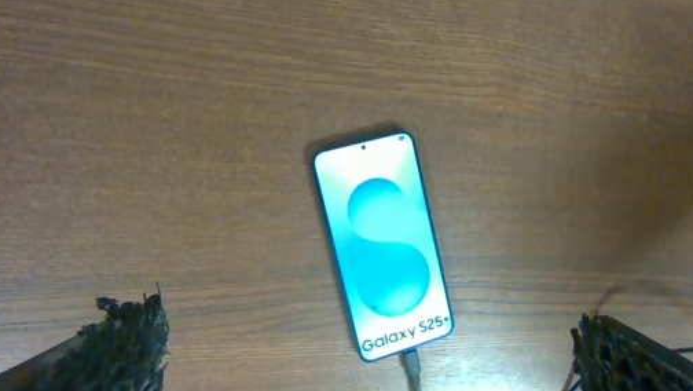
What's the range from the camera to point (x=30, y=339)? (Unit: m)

From the lens, point (x=30, y=339) is about 0.295m away.

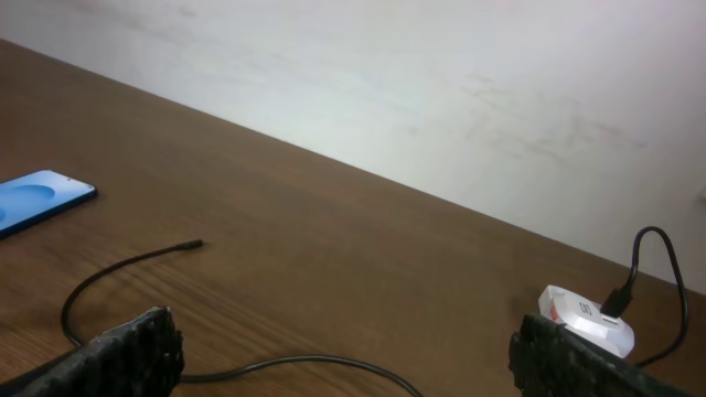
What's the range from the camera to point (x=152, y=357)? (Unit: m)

From the lens, point (x=152, y=357) is about 0.084m away.

